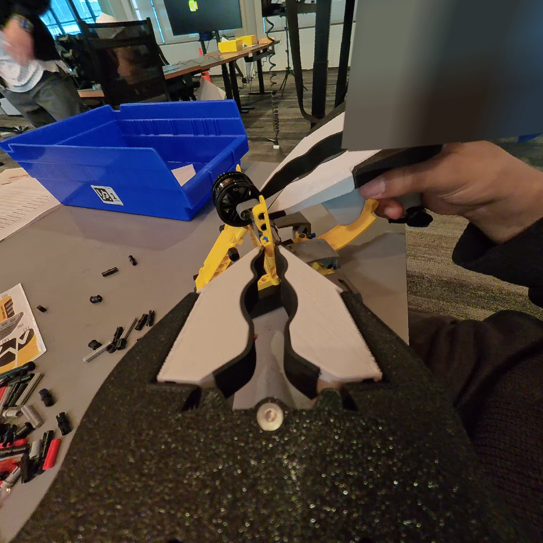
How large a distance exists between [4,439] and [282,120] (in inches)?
145.50

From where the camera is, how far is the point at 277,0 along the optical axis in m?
1.29

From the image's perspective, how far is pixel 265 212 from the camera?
0.13 meters

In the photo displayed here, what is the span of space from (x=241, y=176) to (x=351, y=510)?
15.2cm

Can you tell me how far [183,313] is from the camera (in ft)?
0.28

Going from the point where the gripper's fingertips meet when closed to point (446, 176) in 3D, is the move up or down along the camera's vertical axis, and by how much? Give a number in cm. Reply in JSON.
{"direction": "up", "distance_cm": 5.3}

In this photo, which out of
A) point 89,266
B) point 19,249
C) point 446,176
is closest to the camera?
point 446,176

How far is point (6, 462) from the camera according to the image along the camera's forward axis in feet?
0.49

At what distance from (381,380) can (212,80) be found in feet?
21.68

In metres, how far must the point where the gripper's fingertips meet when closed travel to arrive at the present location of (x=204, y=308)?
0.08

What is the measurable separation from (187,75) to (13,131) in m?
3.11

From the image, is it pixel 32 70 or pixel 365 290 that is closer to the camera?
pixel 365 290

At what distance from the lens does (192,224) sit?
32.2cm

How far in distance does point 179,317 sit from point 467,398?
0.922ft

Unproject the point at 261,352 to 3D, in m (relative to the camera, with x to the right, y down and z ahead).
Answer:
(-0.009, 0.067, 0.188)

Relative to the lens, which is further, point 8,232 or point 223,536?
point 8,232

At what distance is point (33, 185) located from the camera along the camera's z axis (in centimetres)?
46.0

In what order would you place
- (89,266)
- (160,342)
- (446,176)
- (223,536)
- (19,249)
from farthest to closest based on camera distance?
1. (19,249)
2. (89,266)
3. (446,176)
4. (160,342)
5. (223,536)

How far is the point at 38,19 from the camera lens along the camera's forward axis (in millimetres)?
1116

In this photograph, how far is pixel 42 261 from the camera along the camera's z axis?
29.5 centimetres

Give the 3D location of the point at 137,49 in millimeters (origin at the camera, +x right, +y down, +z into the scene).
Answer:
(-861, -1428, 1468)

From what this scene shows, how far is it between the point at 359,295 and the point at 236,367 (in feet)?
0.41

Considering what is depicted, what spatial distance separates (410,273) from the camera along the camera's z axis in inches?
45.38

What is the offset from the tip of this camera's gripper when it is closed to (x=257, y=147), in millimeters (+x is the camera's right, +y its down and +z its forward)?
(-157, -1352, 2352)

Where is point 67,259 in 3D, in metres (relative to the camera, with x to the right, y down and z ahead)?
(-0.263, -0.015, 0.294)

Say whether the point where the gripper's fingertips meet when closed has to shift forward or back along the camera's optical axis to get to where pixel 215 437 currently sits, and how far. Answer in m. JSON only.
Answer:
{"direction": "back", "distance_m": 0.104}

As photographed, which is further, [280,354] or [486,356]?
[486,356]
